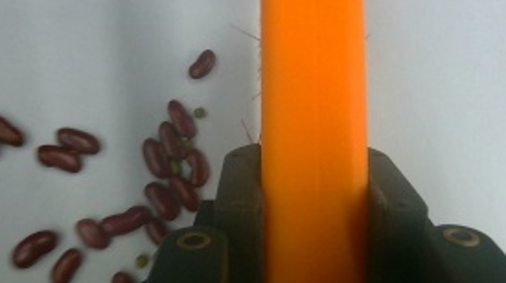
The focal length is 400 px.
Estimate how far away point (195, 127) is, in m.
0.16
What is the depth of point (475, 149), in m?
0.23
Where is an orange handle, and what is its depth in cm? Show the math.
Pixel: (315, 166)
Edges: (264, 183), (367, 183)
Size in the image = 367 - 264 = 103 px
Actual size ≈ 1.8 cm
Distance = focal length * actual size / size in the image = 400 * 1.8 / 103 = 7.0 cm
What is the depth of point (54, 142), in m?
0.14
